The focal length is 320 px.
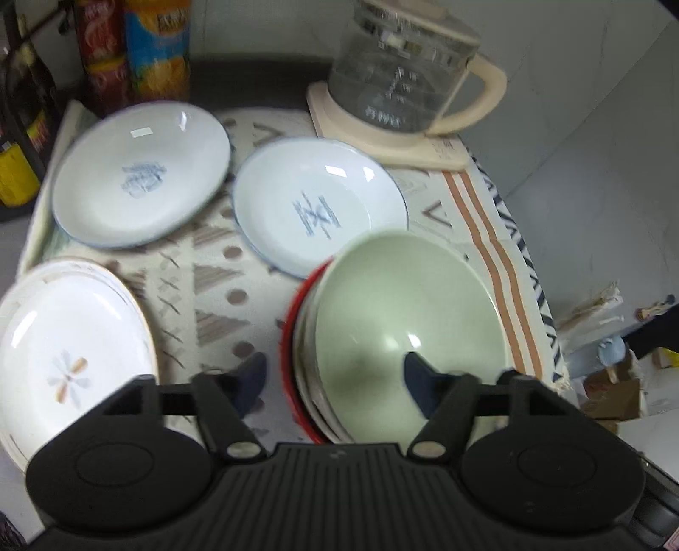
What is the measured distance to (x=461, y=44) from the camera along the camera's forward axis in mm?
225

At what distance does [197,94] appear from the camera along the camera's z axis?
0.341m

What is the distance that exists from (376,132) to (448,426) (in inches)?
13.16

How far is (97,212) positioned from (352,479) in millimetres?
339

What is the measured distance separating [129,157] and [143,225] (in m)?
0.100

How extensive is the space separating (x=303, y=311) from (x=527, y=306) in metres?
0.316

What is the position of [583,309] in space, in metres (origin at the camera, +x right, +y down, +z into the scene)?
(0.569, 0.060, 0.560)

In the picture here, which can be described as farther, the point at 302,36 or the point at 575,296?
the point at 575,296

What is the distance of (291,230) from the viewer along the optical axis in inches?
11.88

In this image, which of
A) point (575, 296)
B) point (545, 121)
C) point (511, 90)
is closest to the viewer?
point (511, 90)

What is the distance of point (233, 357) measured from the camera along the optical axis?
0.243 m

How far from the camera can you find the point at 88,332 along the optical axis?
0.204 metres

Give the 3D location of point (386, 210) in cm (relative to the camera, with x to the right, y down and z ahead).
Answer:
(5.2, -7.6, 32.0)

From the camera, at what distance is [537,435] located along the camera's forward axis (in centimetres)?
5.7

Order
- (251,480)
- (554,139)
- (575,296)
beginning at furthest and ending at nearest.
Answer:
(575,296) → (554,139) → (251,480)

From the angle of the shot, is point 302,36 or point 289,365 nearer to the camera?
point 289,365

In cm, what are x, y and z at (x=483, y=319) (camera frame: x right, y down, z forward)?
(10.0, 2.5, 19.7)

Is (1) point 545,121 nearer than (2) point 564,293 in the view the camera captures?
Yes

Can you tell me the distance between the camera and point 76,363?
19.3cm

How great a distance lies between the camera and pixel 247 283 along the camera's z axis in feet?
0.884

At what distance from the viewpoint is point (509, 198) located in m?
0.970

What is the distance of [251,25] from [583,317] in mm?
843

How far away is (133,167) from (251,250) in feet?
0.586
